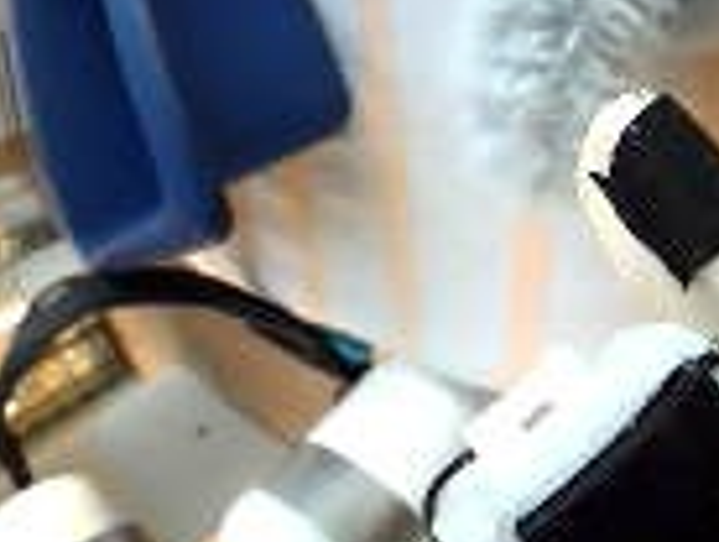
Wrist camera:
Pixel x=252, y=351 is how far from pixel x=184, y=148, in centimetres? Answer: I get 267.8 cm.
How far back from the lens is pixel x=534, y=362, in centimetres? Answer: About 18.1 cm from the camera.
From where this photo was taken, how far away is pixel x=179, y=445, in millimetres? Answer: I'd say 3549 mm.
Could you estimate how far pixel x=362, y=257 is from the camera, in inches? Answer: 8.6 in, roughly.
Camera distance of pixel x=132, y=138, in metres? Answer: Roughly 0.284 m.
